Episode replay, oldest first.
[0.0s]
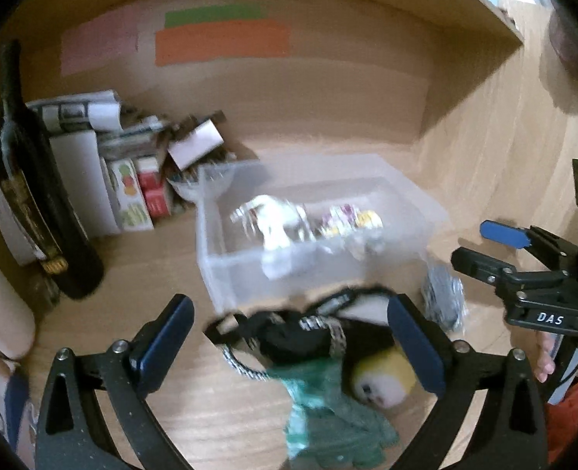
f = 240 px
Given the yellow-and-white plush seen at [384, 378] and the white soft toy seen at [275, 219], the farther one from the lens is the white soft toy.
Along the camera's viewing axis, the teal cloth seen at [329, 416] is 12.2 cm out.
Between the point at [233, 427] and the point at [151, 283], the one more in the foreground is the point at [233, 427].
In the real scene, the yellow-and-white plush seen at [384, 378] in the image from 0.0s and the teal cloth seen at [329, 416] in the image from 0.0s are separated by 4.5 cm, point to point.
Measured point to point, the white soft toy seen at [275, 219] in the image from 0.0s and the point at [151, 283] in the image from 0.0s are 15.7 cm apart.
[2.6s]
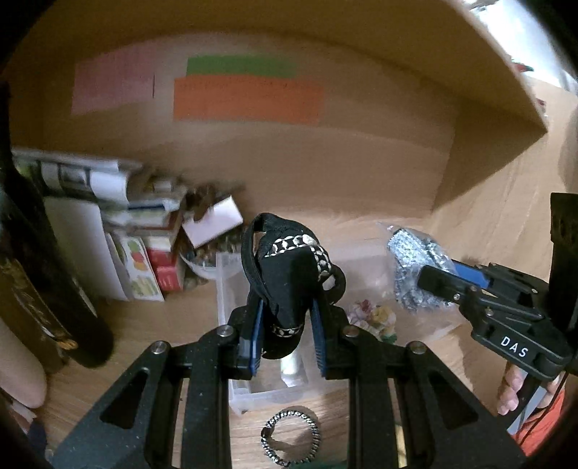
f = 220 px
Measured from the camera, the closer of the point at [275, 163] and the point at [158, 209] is the point at [158, 209].
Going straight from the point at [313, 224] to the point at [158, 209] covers 26.2 cm.
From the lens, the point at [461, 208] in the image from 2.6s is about 36.2 cm away.
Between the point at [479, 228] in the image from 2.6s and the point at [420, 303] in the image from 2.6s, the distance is 32.9 cm.
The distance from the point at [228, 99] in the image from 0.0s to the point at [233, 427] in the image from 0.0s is 40.8 cm.
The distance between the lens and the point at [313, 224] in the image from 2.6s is 39.1 cm.
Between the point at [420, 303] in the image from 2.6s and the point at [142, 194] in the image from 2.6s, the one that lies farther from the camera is the point at [142, 194] in the image from 2.6s.
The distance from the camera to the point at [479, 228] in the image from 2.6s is 32.0 cm.
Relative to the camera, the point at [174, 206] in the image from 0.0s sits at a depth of 31.8 cm.
